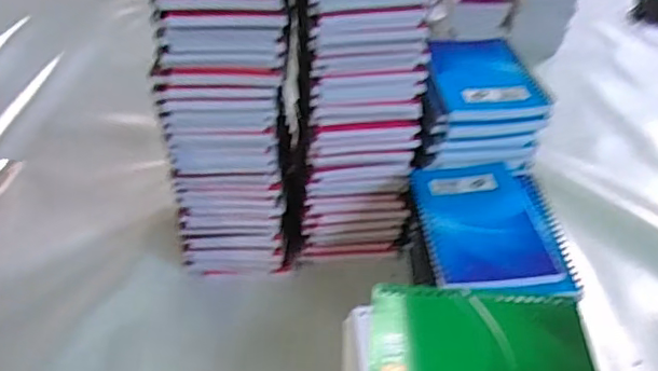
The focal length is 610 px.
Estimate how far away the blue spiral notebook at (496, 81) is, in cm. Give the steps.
Edges: (427, 100), (548, 96)
Actual size: about 10.3 cm
Size in the image = sqrt((548 - 427)^2 + (100 - 96)^2) = 121 px
Depth = focal length * actual size / size in the image = 610 * 10.3 / 121 = 51.9 cm
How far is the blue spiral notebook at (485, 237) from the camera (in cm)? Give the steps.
Edges: (412, 174), (579, 295)
Actual size: about 15.2 cm
Size in the image = sqrt((579 - 412)^2 + (295 - 174)^2) = 206 px
Depth = focal length * actual size / size in the image = 610 * 15.2 / 206 = 45.0 cm
